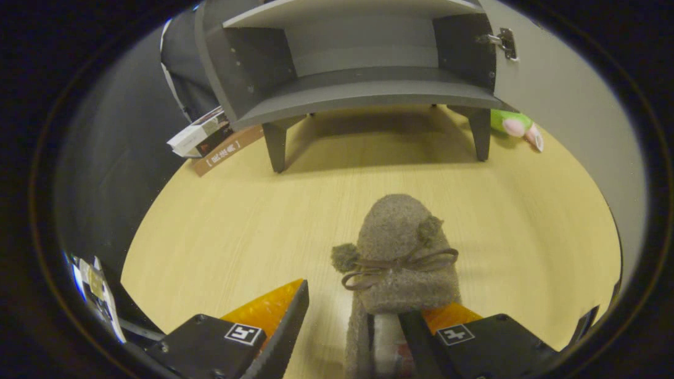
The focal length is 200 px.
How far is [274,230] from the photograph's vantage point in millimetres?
245

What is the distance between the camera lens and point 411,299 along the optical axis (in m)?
0.091

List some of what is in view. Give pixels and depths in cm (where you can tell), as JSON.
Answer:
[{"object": "grey-brown felt shoe", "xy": [396, 246]}, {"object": "brown box", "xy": [227, 151], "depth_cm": 43.7}, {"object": "shoe cabinet", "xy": [354, 88], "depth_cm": 23.3}, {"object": "wooden floor", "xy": [226, 227], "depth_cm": 27.0}, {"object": "hinge", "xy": [505, 42]}]

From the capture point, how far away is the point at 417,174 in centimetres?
27.5

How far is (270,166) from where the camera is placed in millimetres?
367

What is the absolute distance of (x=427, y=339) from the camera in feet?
0.193

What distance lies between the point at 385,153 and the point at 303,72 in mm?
324

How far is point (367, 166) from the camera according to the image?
1.013 feet

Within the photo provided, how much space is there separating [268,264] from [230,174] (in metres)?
0.264

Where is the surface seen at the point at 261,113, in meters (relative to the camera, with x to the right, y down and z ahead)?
(-0.095, -0.112, 0.228)

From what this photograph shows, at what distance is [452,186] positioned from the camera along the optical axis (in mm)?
244

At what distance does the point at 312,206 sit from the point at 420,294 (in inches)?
7.66

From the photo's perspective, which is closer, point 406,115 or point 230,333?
point 230,333

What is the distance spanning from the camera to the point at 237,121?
235mm

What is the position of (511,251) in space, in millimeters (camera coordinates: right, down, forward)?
(189, 70, 147)

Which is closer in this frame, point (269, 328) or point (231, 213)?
point (269, 328)

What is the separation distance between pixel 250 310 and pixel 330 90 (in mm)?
281
